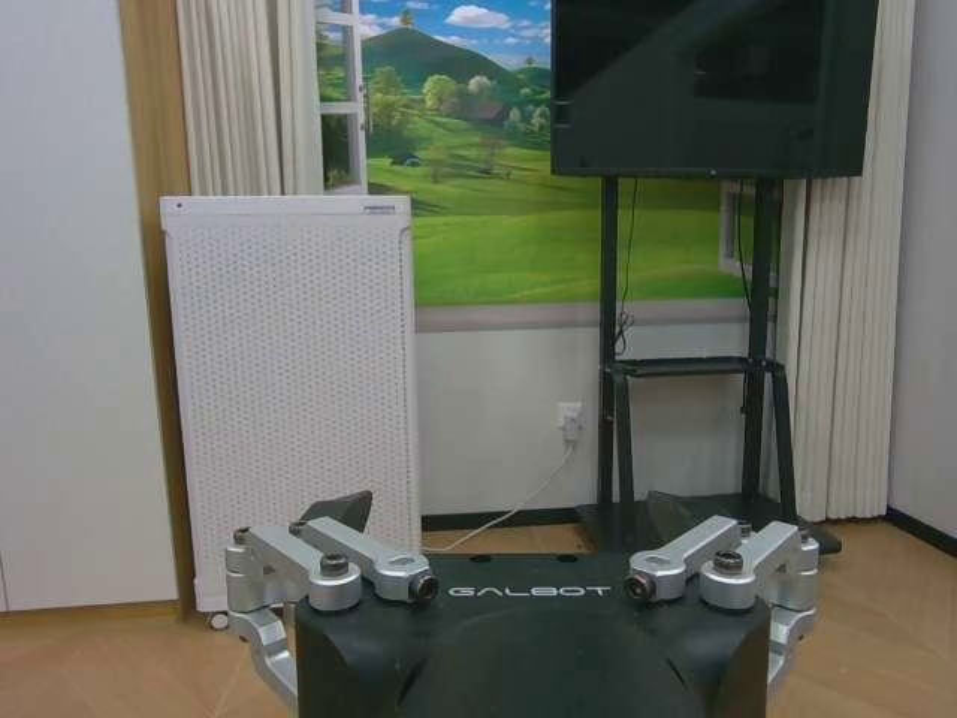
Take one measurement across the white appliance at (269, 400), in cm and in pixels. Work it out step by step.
Real size ≈ 55.6 cm
Opposite edges: (180, 404), (416, 394)
Size in the image = sqrt((416 - 180)^2 + (404 - 394)^2) = 236 px
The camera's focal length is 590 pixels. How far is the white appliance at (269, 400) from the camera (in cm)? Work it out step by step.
Distance = focal length * real size / size in the image = 590 * 55.6 / 236 = 139.0 cm
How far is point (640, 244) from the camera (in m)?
1.942
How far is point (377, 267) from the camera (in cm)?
136.9
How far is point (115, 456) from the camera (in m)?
1.410
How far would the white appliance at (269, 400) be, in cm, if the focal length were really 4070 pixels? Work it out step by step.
Distance = focal length * real size / size in the image = 4070 * 55.6 / 236 = 958.9 cm
